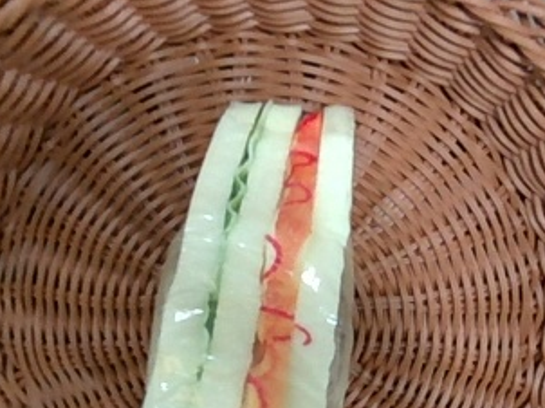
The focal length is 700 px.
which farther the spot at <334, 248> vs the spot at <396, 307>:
The spot at <396, 307>
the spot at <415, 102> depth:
264 millimetres
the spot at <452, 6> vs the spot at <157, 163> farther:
The spot at <157, 163>
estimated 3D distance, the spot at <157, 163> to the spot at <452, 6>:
123 millimetres
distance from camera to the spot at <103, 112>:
272 millimetres
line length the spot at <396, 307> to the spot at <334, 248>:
73 millimetres
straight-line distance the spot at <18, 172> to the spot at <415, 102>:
155 millimetres
